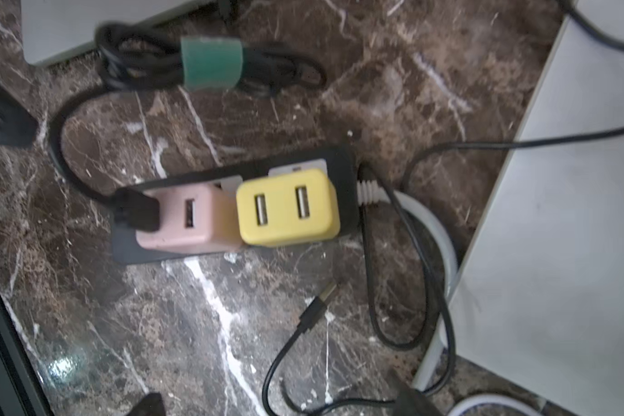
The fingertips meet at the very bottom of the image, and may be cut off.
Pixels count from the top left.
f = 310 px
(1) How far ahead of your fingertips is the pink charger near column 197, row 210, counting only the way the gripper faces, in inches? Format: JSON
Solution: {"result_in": 2.4}
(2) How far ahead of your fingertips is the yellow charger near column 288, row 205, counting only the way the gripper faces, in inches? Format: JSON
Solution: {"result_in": 2.2}
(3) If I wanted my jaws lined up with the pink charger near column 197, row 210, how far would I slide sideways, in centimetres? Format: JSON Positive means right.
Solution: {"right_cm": -3.8}
